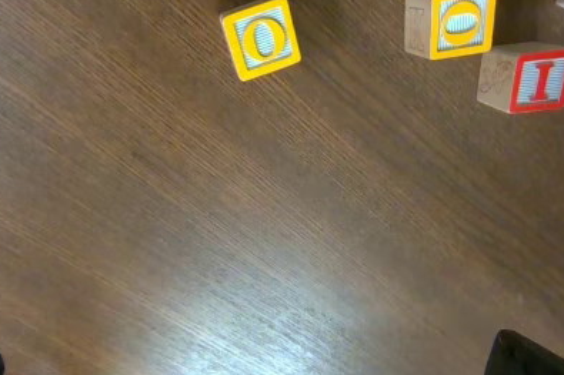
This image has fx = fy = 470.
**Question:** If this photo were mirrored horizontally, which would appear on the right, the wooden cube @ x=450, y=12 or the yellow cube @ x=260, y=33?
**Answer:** the yellow cube

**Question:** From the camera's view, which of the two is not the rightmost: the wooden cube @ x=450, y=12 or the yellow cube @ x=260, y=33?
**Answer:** the yellow cube

